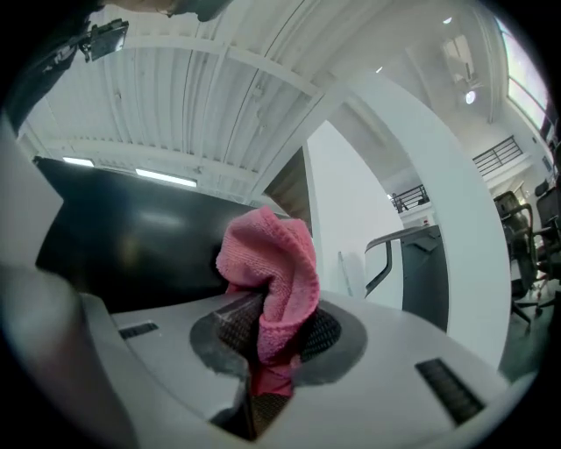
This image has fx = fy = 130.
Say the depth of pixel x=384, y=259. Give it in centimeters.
Somewhere near 78.7 cm.
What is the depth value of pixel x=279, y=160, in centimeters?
185.3 cm.
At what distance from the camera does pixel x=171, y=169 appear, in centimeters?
Maybe 210.6 cm.
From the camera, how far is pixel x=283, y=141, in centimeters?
Around 156.3 cm.
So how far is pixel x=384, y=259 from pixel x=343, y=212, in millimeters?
I'd say 685 mm.
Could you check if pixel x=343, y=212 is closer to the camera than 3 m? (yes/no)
yes
